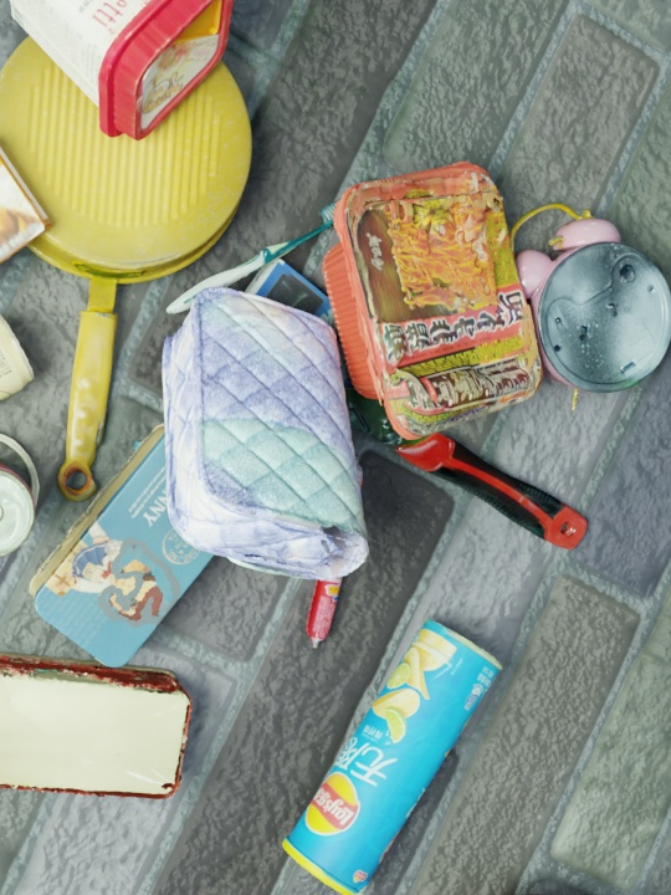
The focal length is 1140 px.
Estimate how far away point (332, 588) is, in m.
0.882
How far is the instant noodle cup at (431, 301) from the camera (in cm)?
84.7
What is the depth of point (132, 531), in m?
0.801
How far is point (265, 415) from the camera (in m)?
0.744
